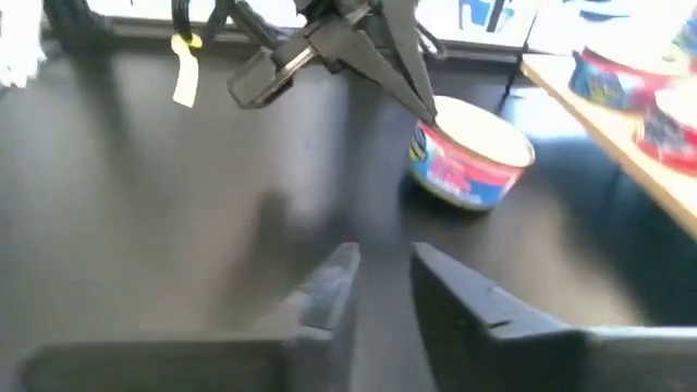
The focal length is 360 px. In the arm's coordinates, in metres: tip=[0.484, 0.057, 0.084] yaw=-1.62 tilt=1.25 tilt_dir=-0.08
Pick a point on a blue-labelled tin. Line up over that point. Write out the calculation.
Blue-labelled tin: pixel (468, 163)
Where the gripper would land: (364, 378)
Error right in the image ≈ 0.065 m
Error up in the image ≈ 0.115 m
Image right, in the arm's axes = (cos(yaw), sin(yaw)) = (cos(-1.62), sin(-1.62)) = (-0.049, -0.999)
Image up, in the arm's axes = (-sin(yaw), cos(yaw)) = (0.999, -0.049)
Move = error right × image right + error up × image up = 0.065 × (-0.049, -0.999) + 0.115 × (0.999, -0.049) = (0.112, -0.071) m
Goal = tip + move = (0.484, 0.057) + (0.112, -0.071) = (0.596, -0.014) m
Length of the move = √(0.112² + (-0.071)²) = 0.133 m
Lined up before the move (within 0.02 m)? 0.133 ≥ 0.02, so no
